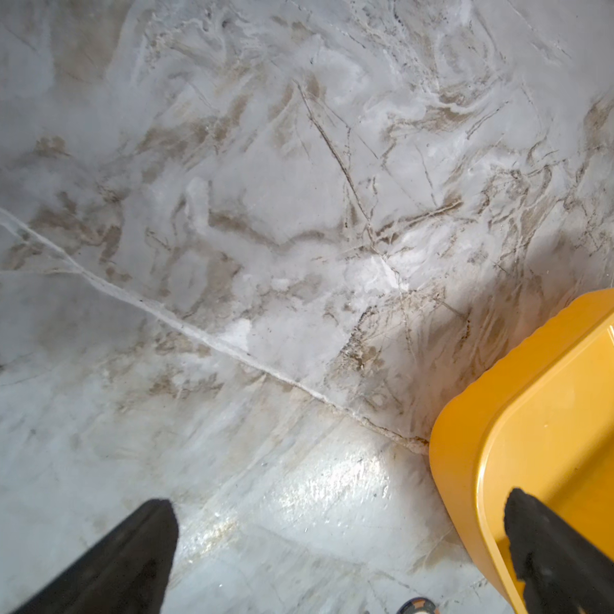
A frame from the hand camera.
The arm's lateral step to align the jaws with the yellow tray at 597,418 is 0.23 metres to the right.
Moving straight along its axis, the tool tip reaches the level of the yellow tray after 0.18 metres.
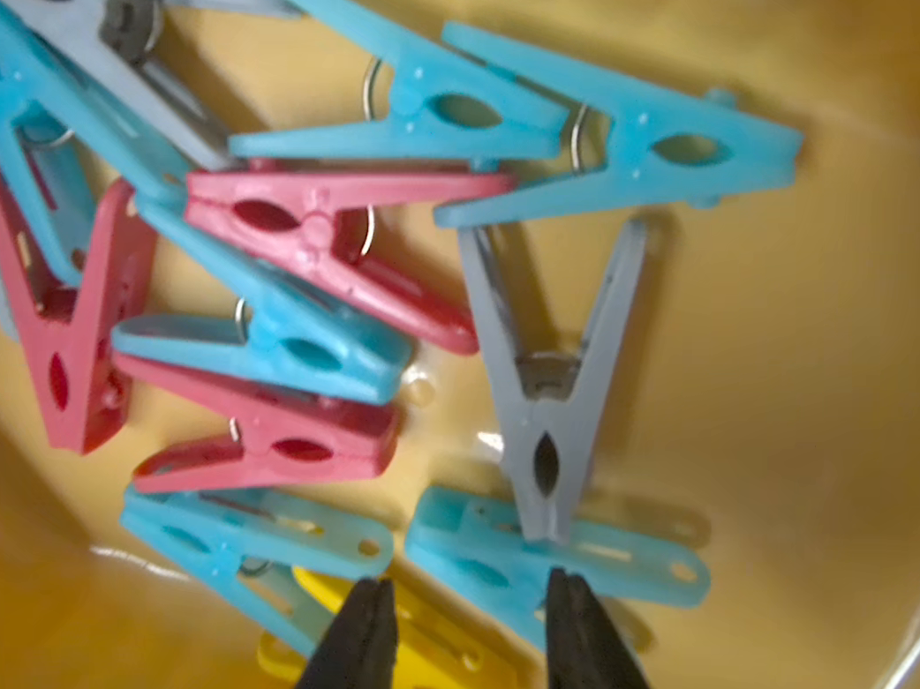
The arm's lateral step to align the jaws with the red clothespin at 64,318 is 0.08 metres to the left.
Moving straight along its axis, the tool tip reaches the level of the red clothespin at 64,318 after 0.03 metres.
